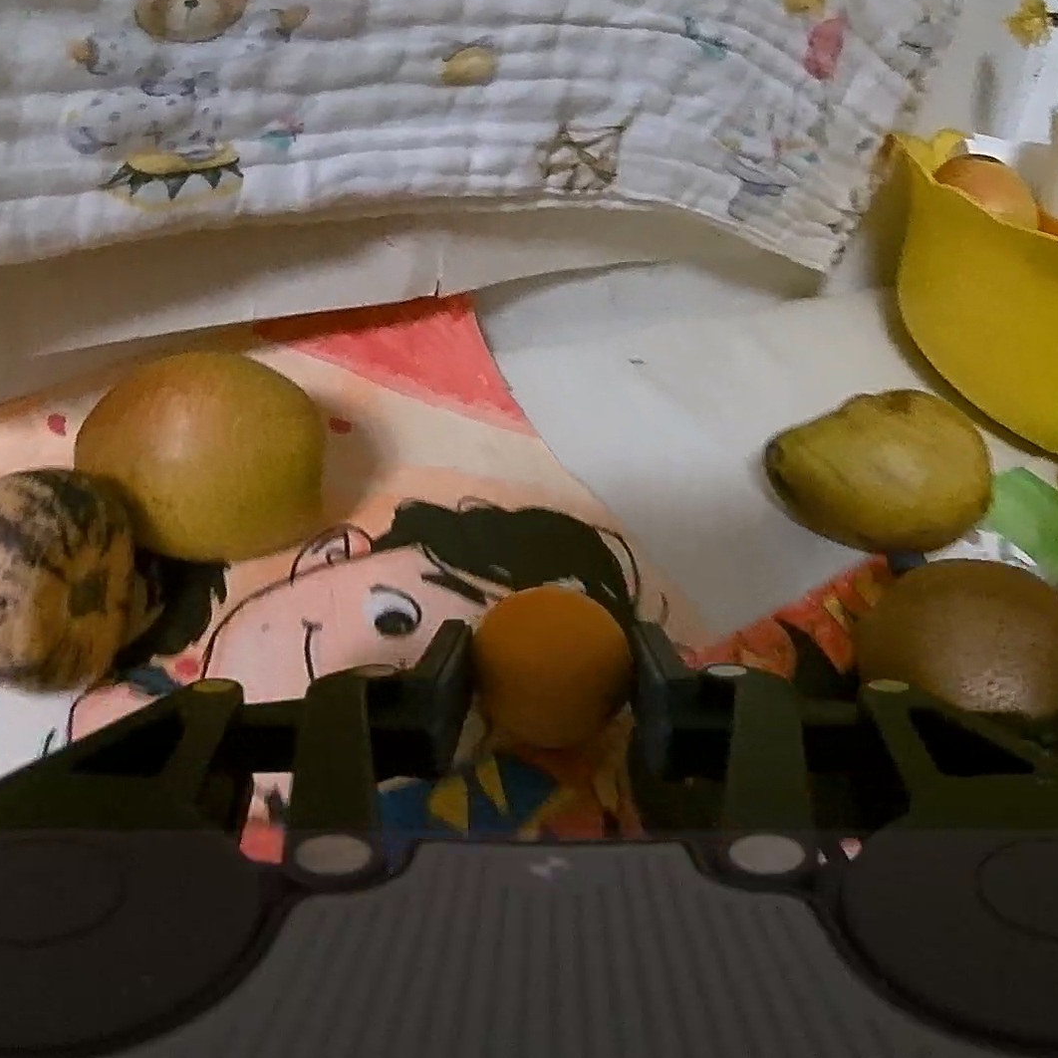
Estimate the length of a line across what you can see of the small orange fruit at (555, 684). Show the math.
Physical span ≈ 3.3 cm
Endpoints: (542, 587), (565, 748)
Apparent span = √((565 − 542)² + (748 − 587)²) = 163 px
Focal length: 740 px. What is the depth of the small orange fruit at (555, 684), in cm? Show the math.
Depth = focal length × physical span ÷ apparent span = 740 × 3.3 ÷ 163 = 15.0 cm
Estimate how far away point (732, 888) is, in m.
0.054
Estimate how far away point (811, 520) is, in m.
0.222
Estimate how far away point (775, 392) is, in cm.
29.2
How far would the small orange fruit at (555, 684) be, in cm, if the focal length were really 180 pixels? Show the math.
Depth = focal length × physical span ÷ apparent span = 180 × 3.3 ÷ 163 = 3.6 cm
